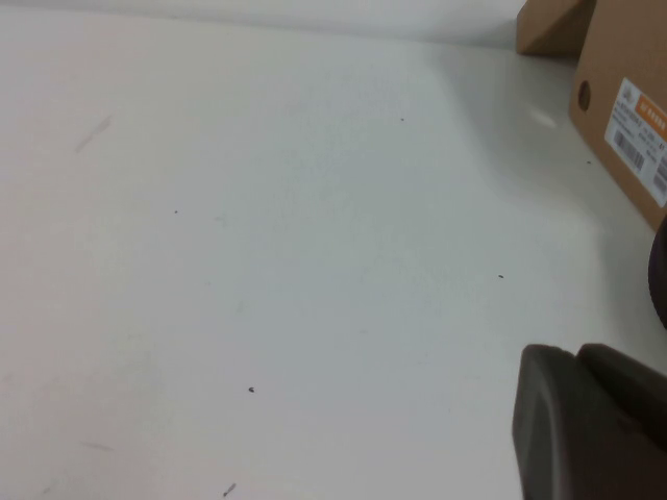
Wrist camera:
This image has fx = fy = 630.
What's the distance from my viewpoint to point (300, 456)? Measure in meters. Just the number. 0.250
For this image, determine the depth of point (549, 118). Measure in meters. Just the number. 0.529
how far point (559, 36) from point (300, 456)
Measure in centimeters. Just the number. 44.4
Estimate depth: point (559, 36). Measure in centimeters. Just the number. 53.8
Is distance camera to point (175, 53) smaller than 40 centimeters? Nope
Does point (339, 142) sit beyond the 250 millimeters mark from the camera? Yep
